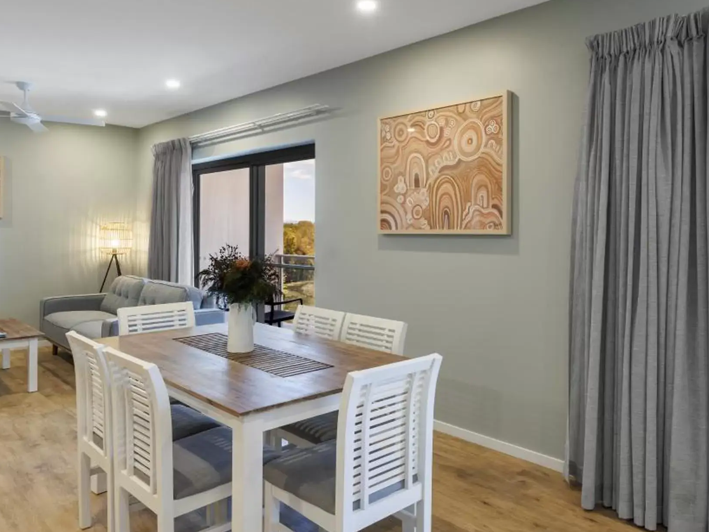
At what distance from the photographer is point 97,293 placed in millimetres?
6754

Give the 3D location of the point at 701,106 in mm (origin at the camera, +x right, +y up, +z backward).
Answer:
(1525, 698, -2506)

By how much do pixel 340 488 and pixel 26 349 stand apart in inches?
205

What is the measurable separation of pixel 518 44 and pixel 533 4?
0.72 ft

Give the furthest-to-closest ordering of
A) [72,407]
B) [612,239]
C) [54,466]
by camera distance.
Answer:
[72,407], [54,466], [612,239]

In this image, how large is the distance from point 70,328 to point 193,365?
11.5 feet

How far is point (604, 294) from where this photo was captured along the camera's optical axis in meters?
2.84

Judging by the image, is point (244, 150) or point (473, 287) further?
point (244, 150)

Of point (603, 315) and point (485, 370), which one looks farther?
point (485, 370)

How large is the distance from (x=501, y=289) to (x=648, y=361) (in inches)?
40.4

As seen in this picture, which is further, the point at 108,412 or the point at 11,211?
the point at 11,211

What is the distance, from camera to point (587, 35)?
9.95 feet

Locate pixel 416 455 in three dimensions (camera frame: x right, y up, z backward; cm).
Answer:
(23, -69, -216)

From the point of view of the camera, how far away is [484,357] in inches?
142

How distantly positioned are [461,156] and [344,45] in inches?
45.7

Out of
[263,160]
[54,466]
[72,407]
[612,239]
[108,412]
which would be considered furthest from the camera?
[263,160]

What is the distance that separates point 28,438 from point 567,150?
3.72 meters

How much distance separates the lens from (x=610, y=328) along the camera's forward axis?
2.85 m

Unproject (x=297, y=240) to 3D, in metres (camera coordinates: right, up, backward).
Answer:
(-0.49, 0.23, -5.24)

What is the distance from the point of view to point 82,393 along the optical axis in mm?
2599

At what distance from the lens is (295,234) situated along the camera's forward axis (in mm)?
5268

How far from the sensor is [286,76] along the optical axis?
486 centimetres

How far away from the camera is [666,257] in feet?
8.53
